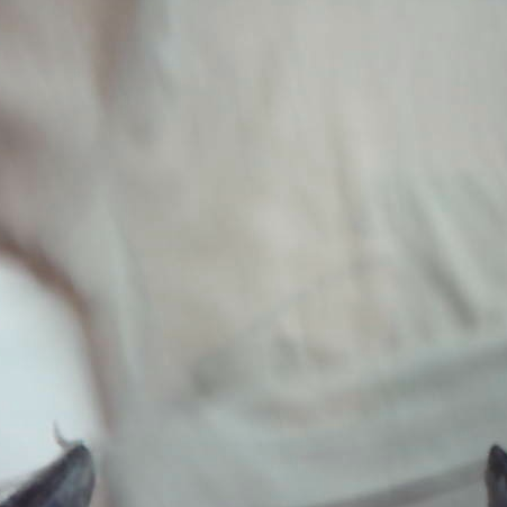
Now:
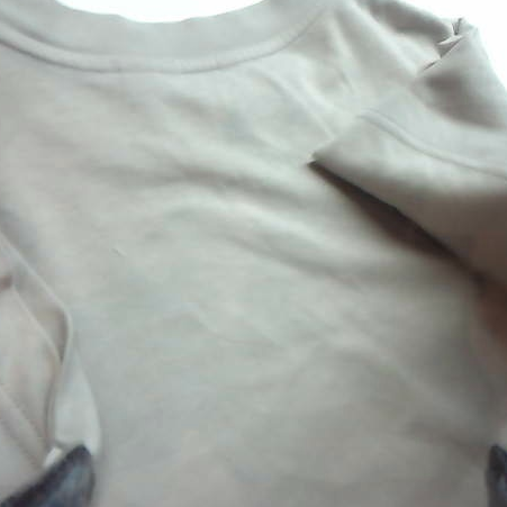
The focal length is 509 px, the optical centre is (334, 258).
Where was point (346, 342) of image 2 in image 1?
out of view
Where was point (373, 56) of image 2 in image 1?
out of view
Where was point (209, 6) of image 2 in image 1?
out of view
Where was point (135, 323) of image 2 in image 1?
out of view
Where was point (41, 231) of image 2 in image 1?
out of view
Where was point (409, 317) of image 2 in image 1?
out of view
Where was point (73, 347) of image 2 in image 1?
out of view
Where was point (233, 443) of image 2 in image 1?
[451, 38]
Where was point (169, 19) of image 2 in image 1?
out of view
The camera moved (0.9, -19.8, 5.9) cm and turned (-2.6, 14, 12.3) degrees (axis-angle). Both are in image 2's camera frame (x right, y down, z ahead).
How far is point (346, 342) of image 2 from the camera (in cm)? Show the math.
Match in image 1: out of view, so can't triangulate
Depth ≈ 24.1 cm
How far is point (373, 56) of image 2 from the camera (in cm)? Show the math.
Match in image 1: out of view, so can't triangulate
Depth ≈ 30.7 cm
